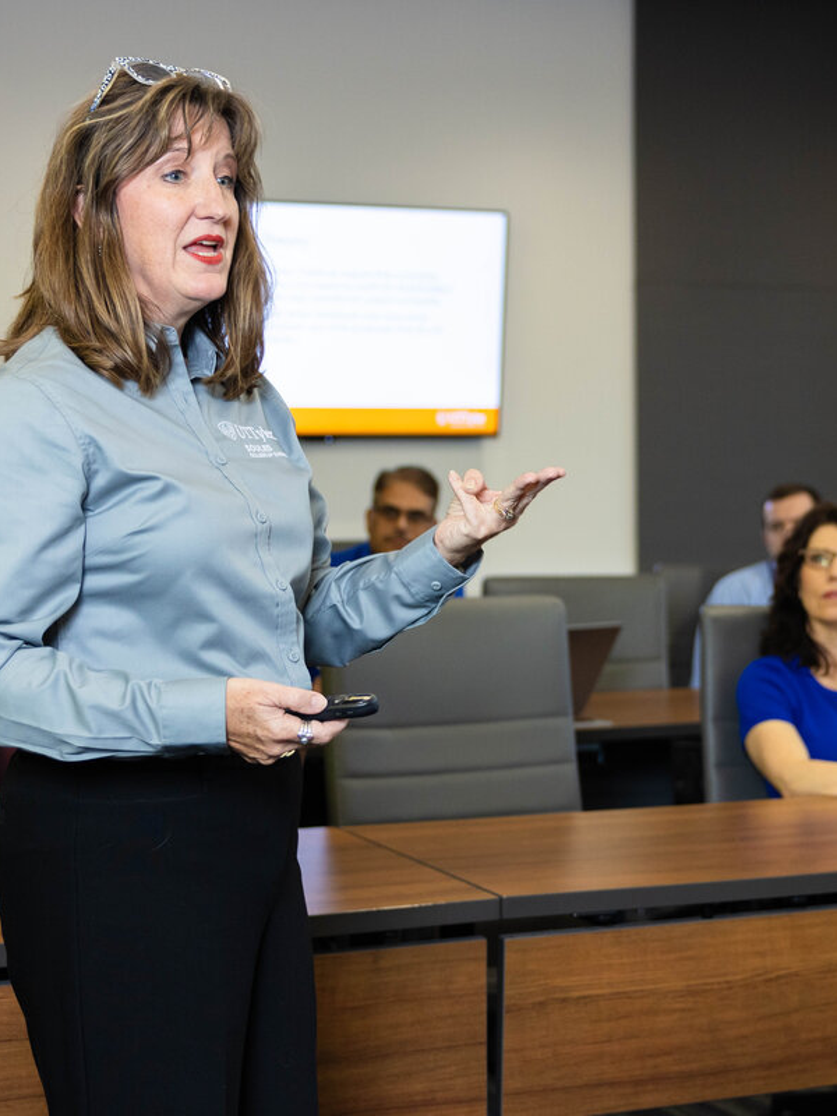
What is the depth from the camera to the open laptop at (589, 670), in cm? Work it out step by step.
Edges: (572, 625), (578, 719)
Actual span parallel to the image plane ~ 21.7 cm
Apparent span = sqrt((578 - 572)**2 + (719 - 625)**2) = 94 px
Focal length ~ 1610 px
Distance from the camera = focal length * actual span / apparent span = 1610 * 21.7 / 94 = 371.7 cm
